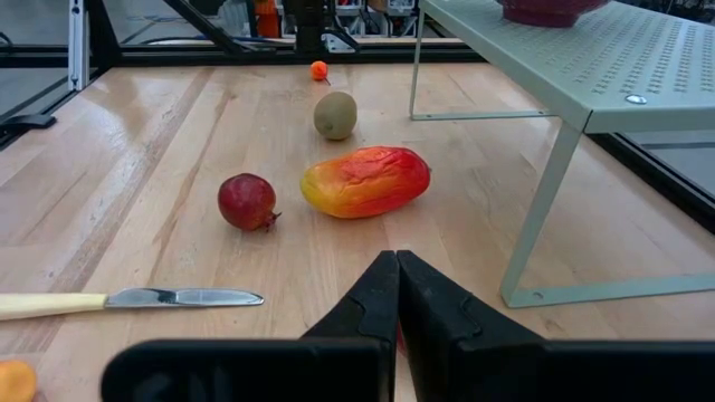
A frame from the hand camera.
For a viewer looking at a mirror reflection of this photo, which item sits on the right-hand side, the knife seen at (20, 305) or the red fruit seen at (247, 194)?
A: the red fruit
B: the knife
B: the knife
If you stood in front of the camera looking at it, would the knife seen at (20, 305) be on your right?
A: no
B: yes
B: yes
